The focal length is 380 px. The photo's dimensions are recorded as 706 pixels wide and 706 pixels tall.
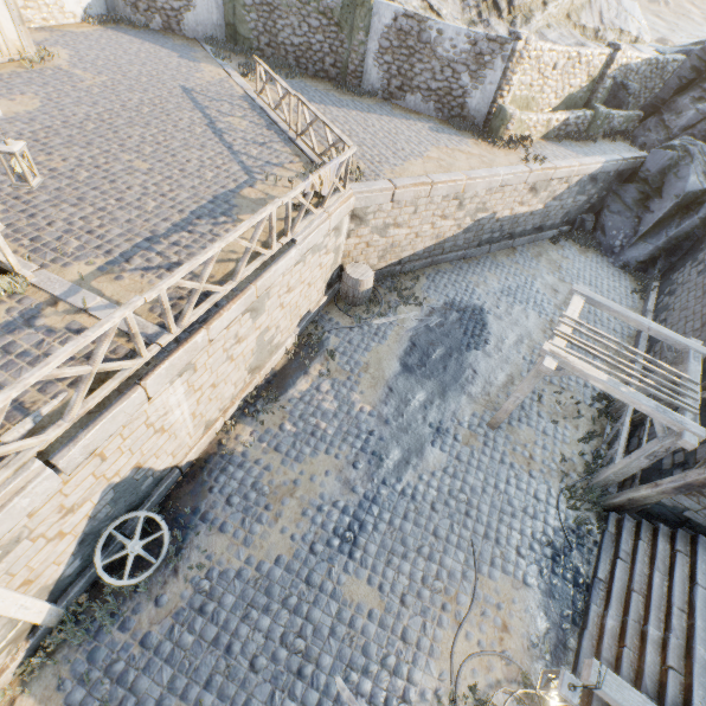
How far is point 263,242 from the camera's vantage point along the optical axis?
334 inches

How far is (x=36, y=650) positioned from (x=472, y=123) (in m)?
19.7

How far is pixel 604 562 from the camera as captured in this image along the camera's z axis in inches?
321

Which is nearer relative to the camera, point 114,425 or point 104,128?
point 114,425

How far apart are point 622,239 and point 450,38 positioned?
11.1 m

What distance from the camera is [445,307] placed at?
13.2 meters

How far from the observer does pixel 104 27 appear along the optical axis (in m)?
16.8

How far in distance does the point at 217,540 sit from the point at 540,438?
8.34 metres

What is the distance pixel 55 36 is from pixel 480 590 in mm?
23649

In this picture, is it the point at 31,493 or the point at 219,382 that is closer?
the point at 31,493

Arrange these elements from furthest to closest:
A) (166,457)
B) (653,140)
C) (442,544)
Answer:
1. (653,140)
2. (442,544)
3. (166,457)

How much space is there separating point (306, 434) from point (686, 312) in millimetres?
12714

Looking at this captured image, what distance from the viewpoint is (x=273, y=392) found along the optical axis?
9655mm

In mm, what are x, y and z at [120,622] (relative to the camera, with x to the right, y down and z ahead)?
(-3943, 4565, 6399)

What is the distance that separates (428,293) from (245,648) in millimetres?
11076

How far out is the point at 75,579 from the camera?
20.9 feet

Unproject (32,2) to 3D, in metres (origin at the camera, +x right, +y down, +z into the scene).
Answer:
(-12.59, -13.74, 15.02)

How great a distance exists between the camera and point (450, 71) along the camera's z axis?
14813mm

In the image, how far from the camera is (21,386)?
4141 mm

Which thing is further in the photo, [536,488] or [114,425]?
[536,488]

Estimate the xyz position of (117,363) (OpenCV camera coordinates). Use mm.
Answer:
(-3321, 144, 5360)

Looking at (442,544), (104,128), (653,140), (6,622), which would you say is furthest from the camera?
(653,140)

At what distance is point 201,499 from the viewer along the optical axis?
7875 mm
